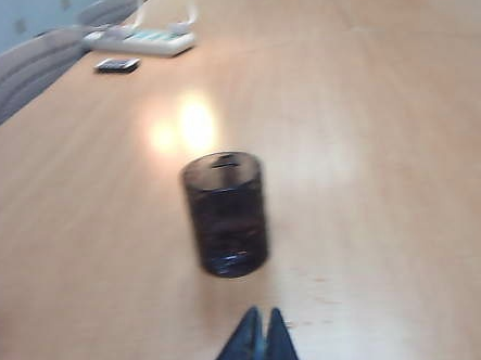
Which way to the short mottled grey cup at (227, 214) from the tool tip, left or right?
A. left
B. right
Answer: A
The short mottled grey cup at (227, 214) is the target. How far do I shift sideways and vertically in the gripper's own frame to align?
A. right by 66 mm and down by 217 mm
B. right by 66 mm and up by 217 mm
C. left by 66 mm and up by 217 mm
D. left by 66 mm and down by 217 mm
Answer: D
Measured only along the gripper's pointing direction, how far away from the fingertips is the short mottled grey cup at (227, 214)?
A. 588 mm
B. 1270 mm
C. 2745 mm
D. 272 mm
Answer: D
